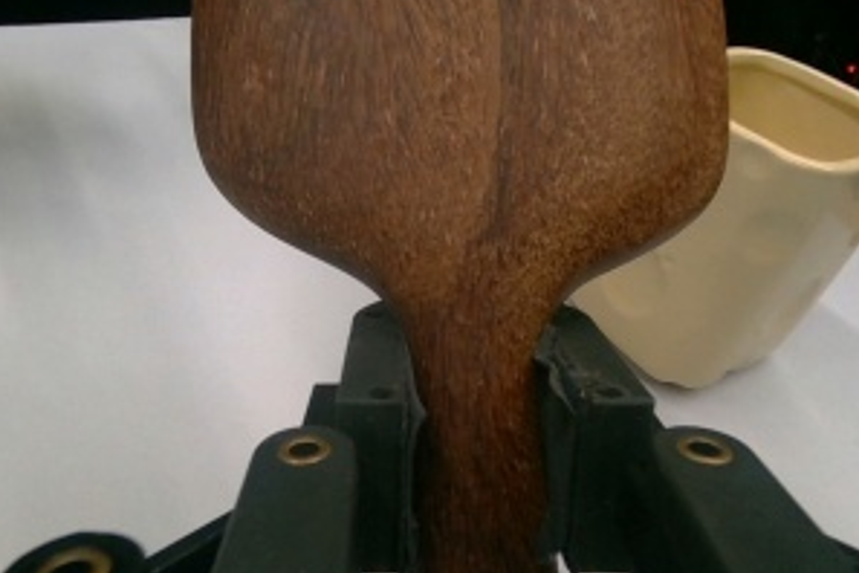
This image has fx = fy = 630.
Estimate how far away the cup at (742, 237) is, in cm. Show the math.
True size ≈ 13.1 cm
Opposite edges: (654, 377), (840, 84)
Size in the image = sqrt((840 - 654)^2 + (377 - 84)^2) = 347 px
Depth = focal length * true size / size in the image = 630 * 13.1 / 347 = 23.8 cm
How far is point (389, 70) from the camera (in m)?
0.086
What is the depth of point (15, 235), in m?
0.281
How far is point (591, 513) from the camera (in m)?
0.075
